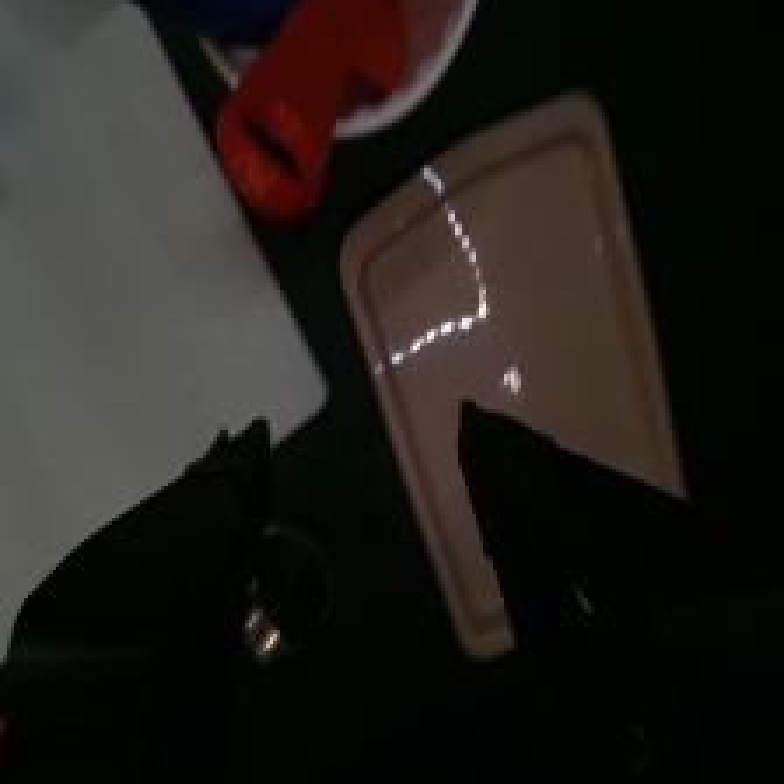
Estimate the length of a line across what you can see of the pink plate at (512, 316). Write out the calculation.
Real size ≈ 14.2 cm
Opposite edges: (388, 421), (651, 337)
Apparent size = √((651 - 388)² + (421 - 337)²) = 276 px
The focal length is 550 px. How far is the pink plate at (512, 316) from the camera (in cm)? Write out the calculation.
Distance = focal length · real size / apparent size = 550 · 14.2 / 276 = 28.3 cm
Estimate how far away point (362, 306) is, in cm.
27.0
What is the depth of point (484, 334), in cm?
28.3
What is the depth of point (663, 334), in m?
0.291
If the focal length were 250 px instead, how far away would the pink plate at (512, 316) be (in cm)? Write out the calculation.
Distance = focal length · real size / apparent size = 250 · 14.2 / 276 = 12.9 cm
